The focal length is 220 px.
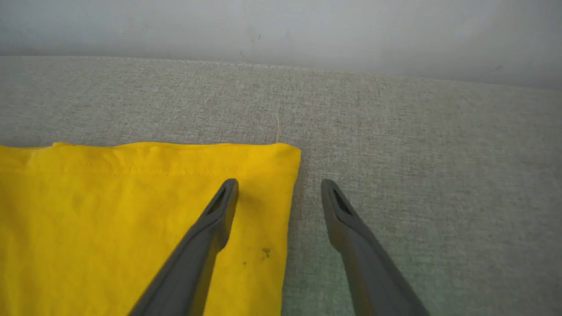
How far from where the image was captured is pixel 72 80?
0.605 ft

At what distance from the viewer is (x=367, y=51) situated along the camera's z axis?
22.9cm

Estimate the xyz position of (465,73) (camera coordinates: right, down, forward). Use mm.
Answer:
(208, -93, 235)

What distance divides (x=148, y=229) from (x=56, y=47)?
0.36 meters

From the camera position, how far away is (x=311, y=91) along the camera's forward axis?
0.552ft

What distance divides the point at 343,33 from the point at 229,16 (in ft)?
0.37

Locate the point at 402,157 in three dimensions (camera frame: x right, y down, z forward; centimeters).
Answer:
(7.7, 0.0, 13.6)

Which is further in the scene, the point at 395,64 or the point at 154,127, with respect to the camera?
the point at 395,64

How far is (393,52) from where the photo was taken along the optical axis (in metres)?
0.23

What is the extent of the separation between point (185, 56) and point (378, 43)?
0.23 m

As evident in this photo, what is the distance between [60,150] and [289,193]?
0.15m

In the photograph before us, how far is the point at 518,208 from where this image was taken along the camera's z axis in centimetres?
12.1

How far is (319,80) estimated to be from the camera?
0.18 m

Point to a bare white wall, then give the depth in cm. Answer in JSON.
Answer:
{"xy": [281, 26], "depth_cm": 21.6}

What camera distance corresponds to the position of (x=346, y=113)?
0.15 metres

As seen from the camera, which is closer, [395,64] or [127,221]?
[127,221]

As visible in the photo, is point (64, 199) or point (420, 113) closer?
point (64, 199)

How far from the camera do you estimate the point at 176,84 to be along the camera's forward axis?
0.582 ft
